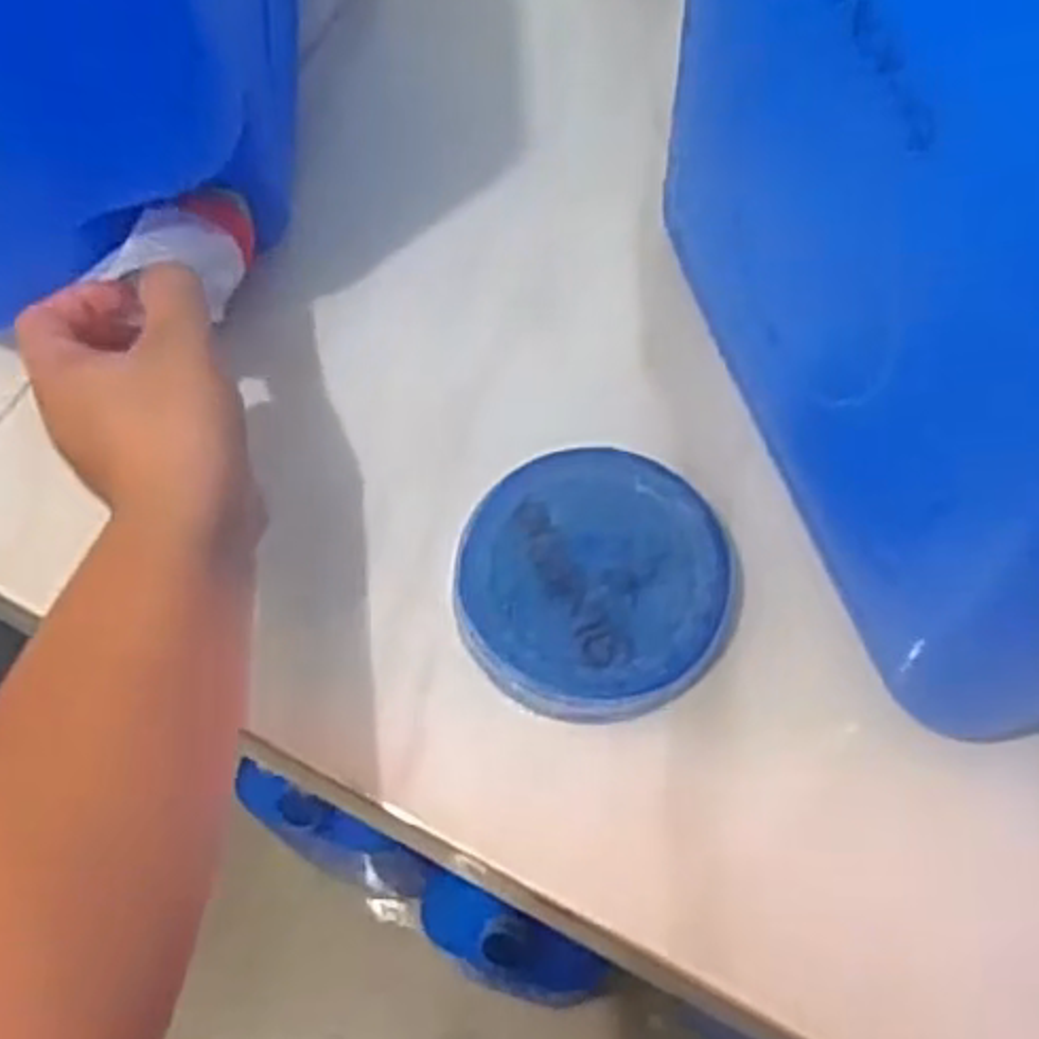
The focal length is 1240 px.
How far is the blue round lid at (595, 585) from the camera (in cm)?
55.0
